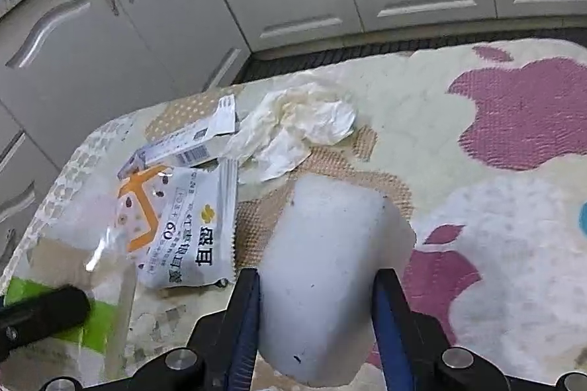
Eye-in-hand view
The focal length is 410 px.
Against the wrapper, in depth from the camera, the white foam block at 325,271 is closer.
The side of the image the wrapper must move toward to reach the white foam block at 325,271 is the right.
